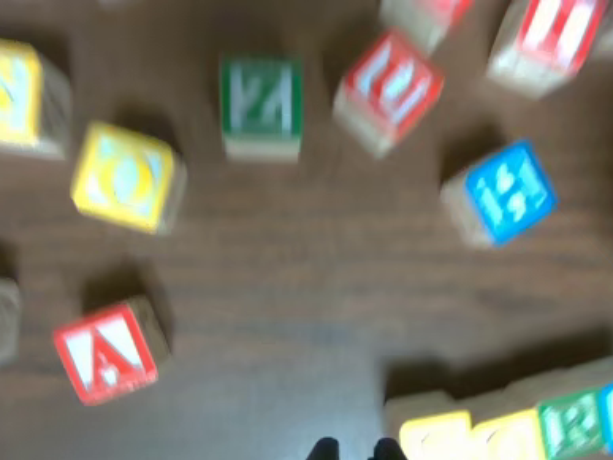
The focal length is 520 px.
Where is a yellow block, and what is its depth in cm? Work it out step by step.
Position in the image: (127, 175)
Edges: (116, 225), (143, 133)
Span in the image = √((143 − 116)² + (225 − 133)²) = 96 px
Real span ≈ 3.4 cm
Distance = focal length × real span / span in the image = 520 × 3.4 / 96 = 18.4 cm
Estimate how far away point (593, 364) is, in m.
0.250
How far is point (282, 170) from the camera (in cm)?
22.2
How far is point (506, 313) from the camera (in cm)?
24.3
